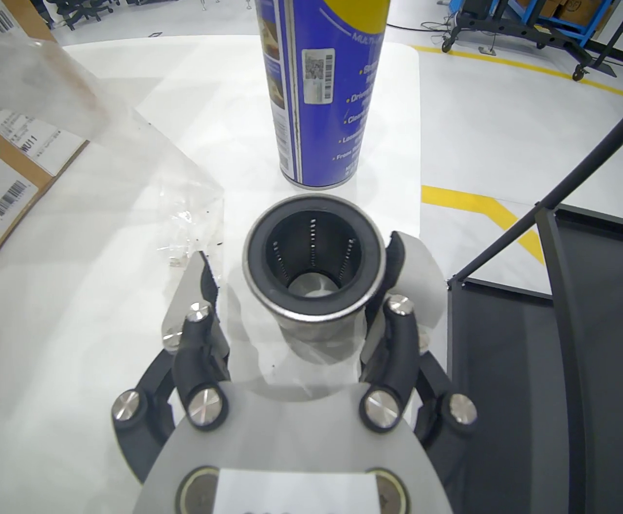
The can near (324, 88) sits 11.6cm from the camera.
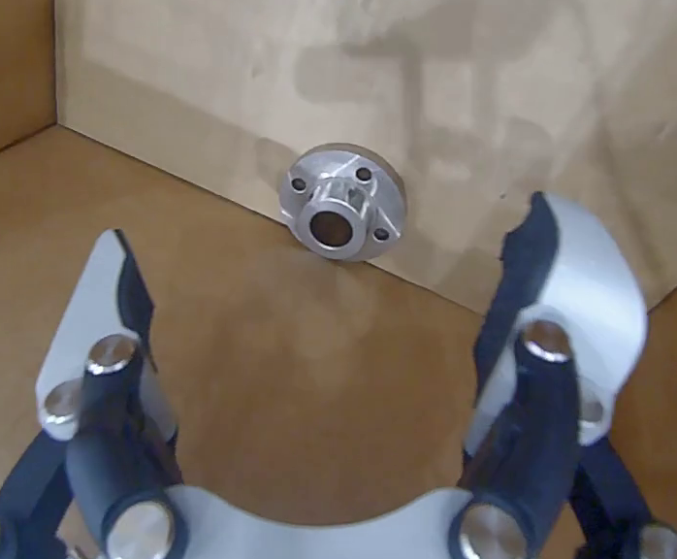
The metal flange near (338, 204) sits 18.9cm from the camera.
